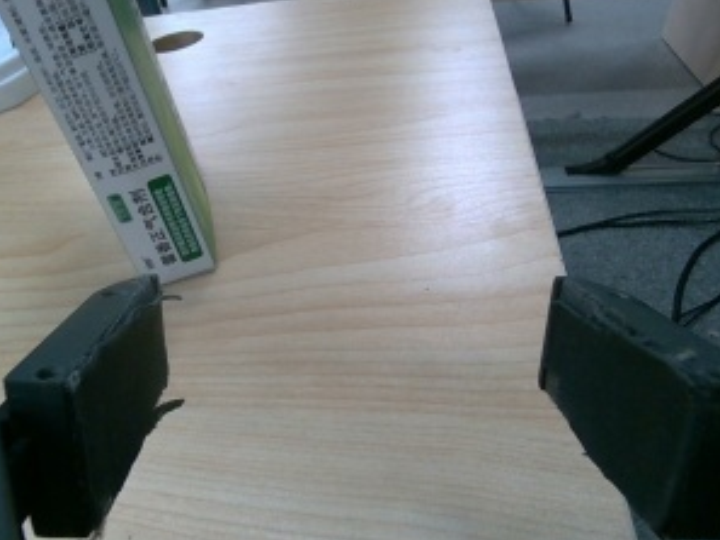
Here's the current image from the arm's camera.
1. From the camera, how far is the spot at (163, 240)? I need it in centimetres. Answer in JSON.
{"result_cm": 18.3}
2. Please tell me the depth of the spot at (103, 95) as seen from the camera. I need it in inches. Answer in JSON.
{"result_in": 5.9}
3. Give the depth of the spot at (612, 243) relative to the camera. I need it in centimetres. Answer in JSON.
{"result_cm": 112.1}
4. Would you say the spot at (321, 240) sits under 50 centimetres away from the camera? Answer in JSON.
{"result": true}
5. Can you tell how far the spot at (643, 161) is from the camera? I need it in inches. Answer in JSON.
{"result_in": 52.0}
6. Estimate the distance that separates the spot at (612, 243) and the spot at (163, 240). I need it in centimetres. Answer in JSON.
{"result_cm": 110.3}
